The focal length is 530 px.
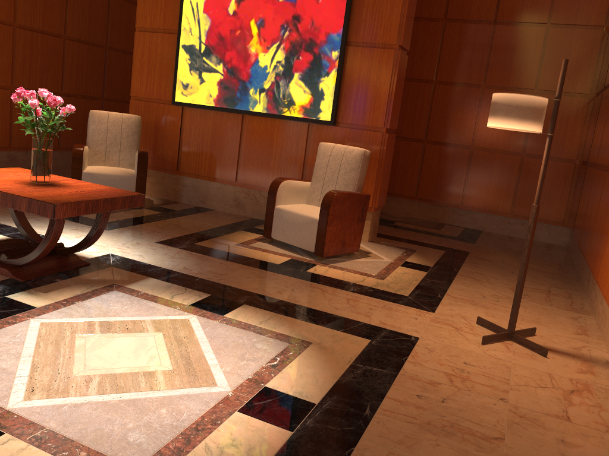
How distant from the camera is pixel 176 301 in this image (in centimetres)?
310

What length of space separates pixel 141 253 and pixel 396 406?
2.43 meters

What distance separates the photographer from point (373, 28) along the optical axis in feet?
16.8

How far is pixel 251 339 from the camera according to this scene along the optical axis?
107 inches

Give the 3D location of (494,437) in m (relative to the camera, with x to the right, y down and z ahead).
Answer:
(0.76, 0.92, 2.10)

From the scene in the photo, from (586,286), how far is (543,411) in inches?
102

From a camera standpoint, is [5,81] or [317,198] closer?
[317,198]

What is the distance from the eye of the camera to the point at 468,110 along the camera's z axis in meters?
6.93

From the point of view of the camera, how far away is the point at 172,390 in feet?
7.01

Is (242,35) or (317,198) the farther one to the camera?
(242,35)

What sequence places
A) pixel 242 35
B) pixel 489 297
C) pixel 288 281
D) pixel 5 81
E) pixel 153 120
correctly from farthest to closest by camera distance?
pixel 5 81
pixel 153 120
pixel 242 35
pixel 489 297
pixel 288 281

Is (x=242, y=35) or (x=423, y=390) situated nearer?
(x=423, y=390)

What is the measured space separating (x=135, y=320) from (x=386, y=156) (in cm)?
325

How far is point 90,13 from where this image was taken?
7825mm

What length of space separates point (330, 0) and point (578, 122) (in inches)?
137

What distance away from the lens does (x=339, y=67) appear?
5222 millimetres

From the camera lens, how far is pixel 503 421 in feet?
7.32

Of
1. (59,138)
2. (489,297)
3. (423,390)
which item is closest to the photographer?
(423,390)

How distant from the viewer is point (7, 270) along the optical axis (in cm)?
314

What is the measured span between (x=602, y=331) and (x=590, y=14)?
444 cm

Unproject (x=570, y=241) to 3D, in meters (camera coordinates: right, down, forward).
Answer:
(3.25, 0.43, 6.43)

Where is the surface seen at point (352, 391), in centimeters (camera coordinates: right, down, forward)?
(21, 81, 232)

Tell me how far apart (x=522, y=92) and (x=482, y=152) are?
0.89 m
